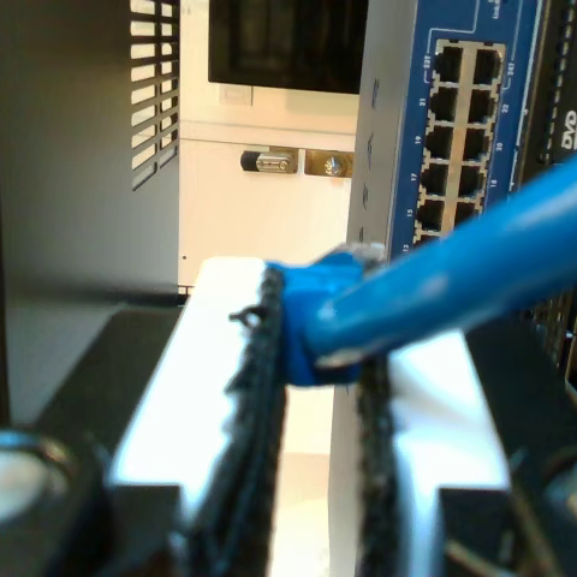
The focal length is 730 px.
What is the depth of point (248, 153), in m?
3.853
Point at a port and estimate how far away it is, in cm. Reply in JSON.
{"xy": [444, 99], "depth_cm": 28.1}
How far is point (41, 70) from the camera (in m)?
0.323
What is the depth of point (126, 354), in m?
0.084
